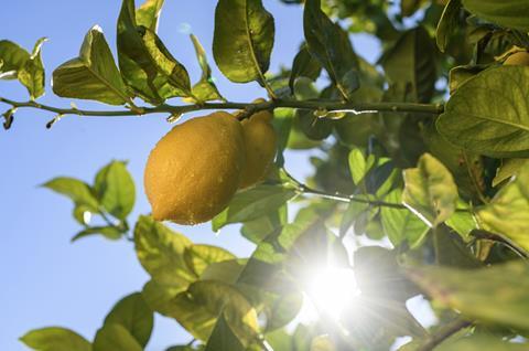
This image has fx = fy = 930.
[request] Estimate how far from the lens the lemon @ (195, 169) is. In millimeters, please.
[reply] 582 mm or so.
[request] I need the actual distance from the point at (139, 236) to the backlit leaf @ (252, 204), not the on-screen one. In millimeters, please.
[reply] approx 97 mm
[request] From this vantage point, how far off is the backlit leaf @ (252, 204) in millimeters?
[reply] 771 mm or so.
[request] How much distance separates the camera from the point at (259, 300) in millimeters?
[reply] Depth: 769 mm.
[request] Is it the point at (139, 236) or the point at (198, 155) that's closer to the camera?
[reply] The point at (198, 155) is nearer.
